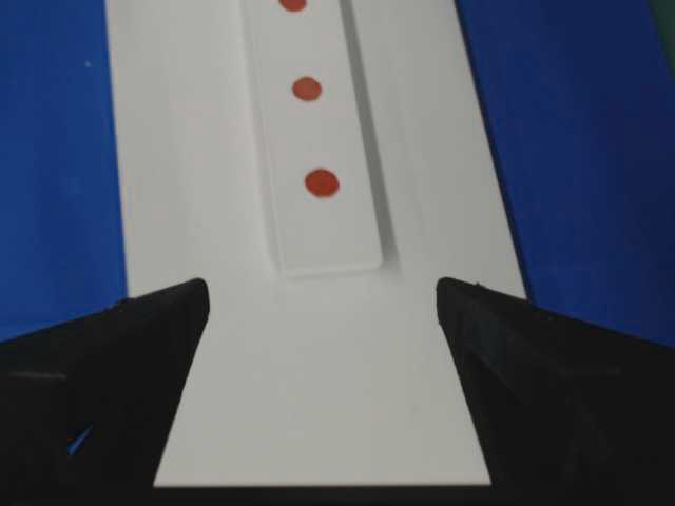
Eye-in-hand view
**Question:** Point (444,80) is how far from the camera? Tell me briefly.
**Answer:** Point (444,80) appears at a camera distance of 41.9cm.

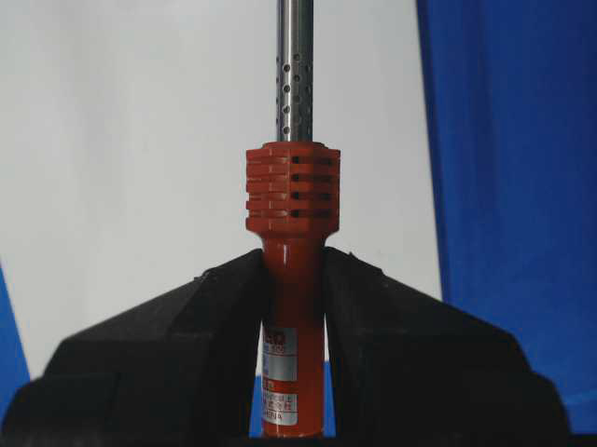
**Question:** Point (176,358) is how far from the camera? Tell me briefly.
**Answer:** Point (176,358) appears at a camera distance of 7.8cm.

